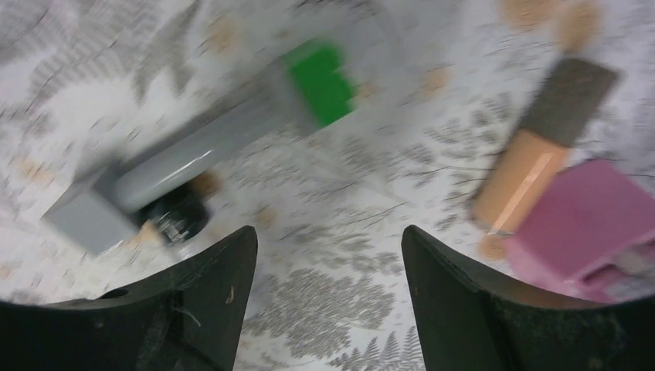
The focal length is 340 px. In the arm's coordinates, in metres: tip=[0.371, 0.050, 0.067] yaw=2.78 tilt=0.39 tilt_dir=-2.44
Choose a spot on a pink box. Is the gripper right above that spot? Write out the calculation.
Pink box: at (588, 217)
Where the gripper would land: (309, 167)
Offset right in the picture ≈ 0.181 m
Offset up in the picture ≈ -0.037 m
Picture right, in the arm's axes = (cos(yaw), sin(yaw)) = (cos(2.78), sin(2.78)) = (-0.935, 0.354)
Picture up, in the arm's axes = (-sin(yaw), cos(yaw)) = (-0.354, -0.935)
Move = offset right × picture right + offset up × picture up = 0.181 × (-0.935, 0.354) + (-0.037) × (-0.354, -0.935) = (-0.156, 0.099) m
New position = tip + move = (0.371, 0.050) + (-0.156, 0.099) = (0.215, 0.149) m
Distance to move = √((-0.156)² + 0.099²) = 0.185 m
Lined up (within 0.02 m)? 0.185 ≥ 0.02, so no
